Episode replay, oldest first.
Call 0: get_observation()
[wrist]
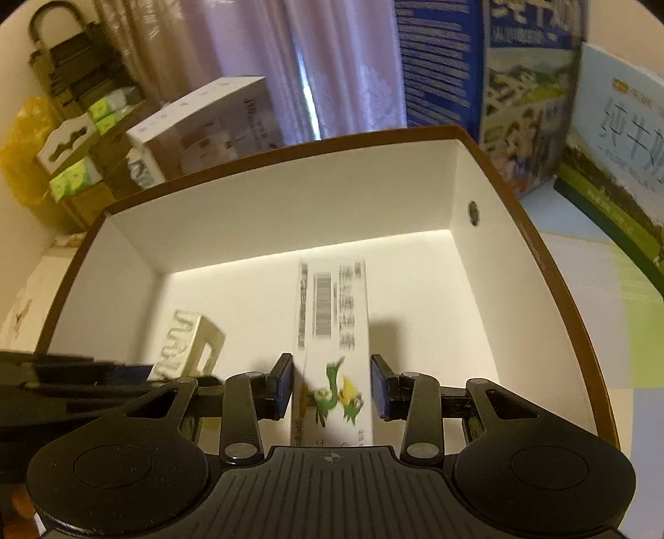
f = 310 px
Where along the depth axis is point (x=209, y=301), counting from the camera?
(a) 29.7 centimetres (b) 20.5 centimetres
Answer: a
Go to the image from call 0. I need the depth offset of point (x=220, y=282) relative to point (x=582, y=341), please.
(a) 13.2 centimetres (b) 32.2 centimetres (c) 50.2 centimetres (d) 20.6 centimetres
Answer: d
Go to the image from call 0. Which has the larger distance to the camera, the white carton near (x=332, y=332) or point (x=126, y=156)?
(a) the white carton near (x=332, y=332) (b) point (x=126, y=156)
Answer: b
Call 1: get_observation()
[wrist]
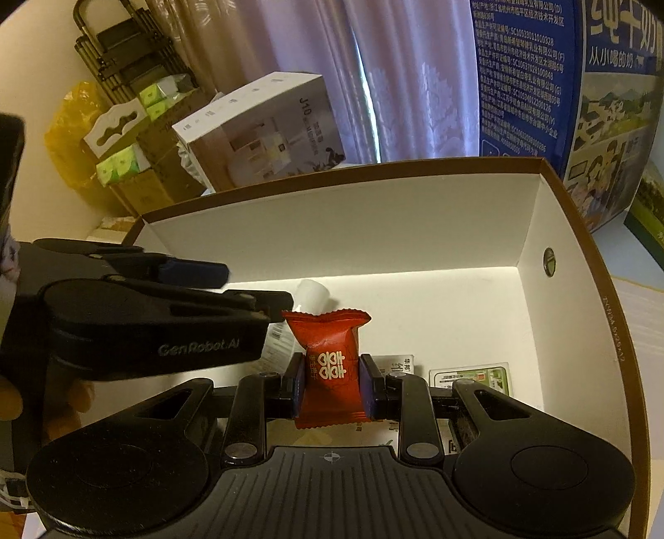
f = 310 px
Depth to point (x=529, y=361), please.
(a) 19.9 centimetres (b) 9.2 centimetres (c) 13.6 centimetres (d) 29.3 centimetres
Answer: a
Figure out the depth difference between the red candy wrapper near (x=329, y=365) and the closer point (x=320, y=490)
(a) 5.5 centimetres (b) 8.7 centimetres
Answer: b
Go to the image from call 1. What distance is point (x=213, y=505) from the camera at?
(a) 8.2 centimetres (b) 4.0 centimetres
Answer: b
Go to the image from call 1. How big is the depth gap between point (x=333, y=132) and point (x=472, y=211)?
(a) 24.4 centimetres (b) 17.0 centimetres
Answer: b
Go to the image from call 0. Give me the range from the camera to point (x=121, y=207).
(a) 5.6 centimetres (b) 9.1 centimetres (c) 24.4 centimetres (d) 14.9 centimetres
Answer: c
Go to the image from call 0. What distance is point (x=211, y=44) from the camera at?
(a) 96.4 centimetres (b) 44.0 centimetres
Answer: a
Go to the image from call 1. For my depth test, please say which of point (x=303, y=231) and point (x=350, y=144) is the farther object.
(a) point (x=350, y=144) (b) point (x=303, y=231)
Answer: a
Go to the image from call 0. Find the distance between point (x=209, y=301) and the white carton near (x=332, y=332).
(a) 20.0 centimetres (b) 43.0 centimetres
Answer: a
